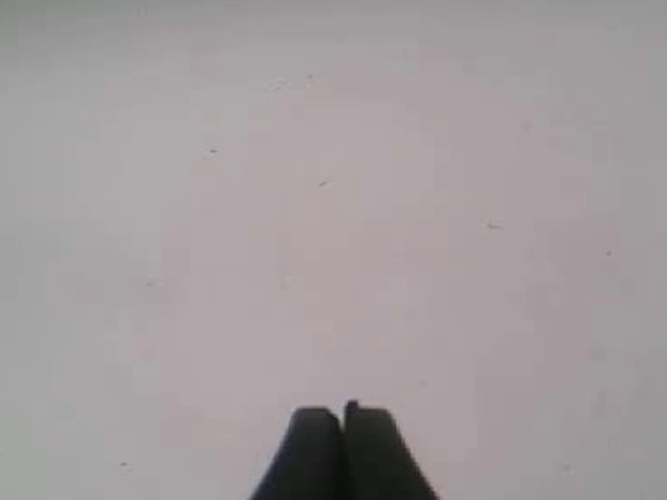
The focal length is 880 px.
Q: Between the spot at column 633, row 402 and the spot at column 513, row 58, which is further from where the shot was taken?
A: The spot at column 513, row 58.
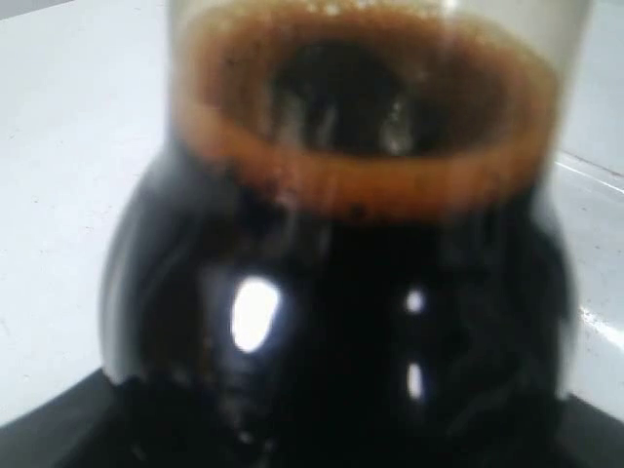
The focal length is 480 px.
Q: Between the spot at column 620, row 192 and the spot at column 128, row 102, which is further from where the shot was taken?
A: The spot at column 128, row 102.
